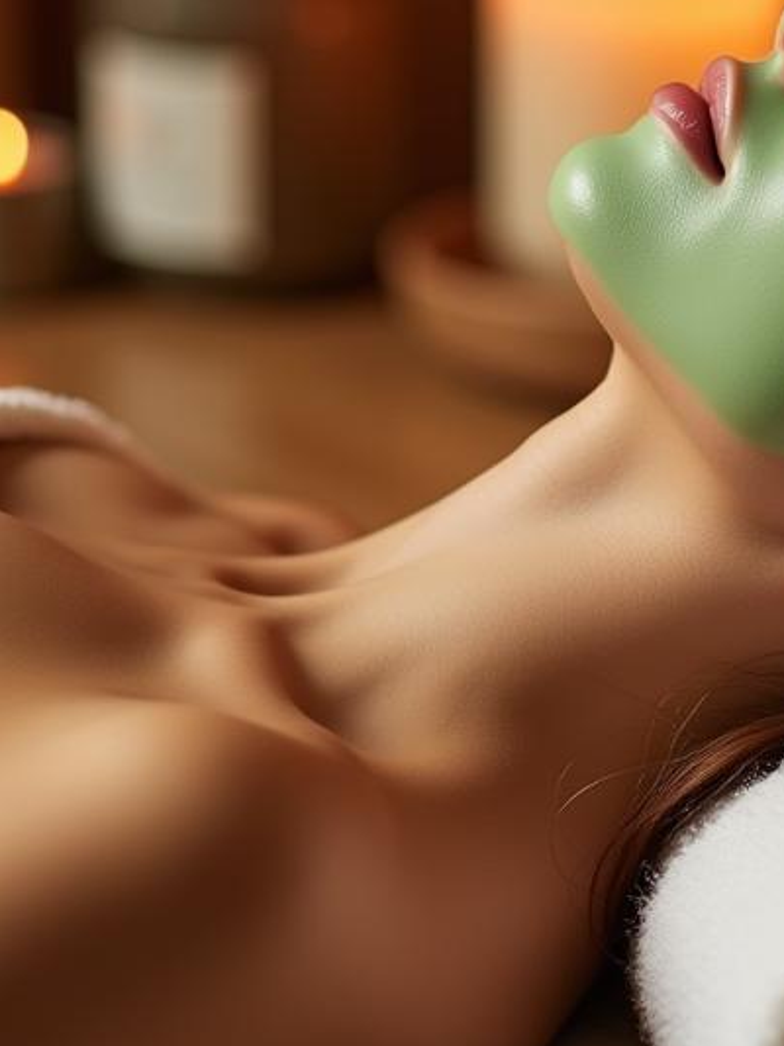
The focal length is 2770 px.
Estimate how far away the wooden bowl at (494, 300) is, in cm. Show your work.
Edges: (389, 228), (597, 383)
Physical size ≈ 13.3 cm
Apparent size = √((597 − 389)² + (383 − 228)²) = 259 px
Depth = focal length × physical size / apparent size = 2770 × 13.3 / 259 = 142.2 cm
